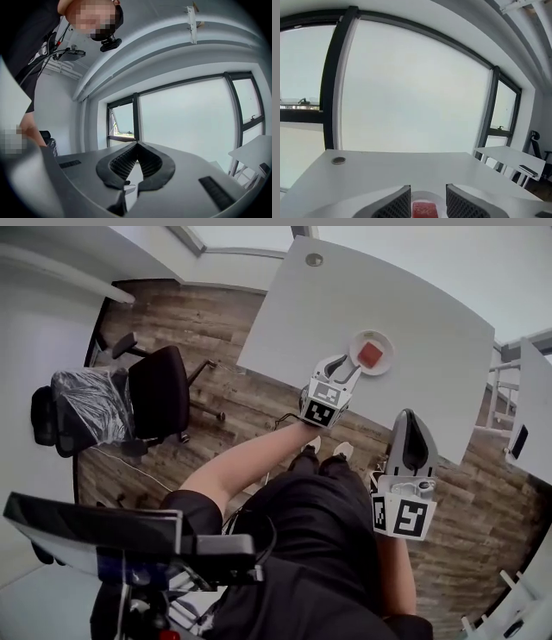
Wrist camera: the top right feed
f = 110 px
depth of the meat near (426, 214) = 165 mm
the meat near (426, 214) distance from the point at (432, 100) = 910 mm
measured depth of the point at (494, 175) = 384 mm
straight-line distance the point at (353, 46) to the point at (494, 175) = 1280 mm
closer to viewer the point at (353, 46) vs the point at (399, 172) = the point at (399, 172)
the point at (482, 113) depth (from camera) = 1239 mm
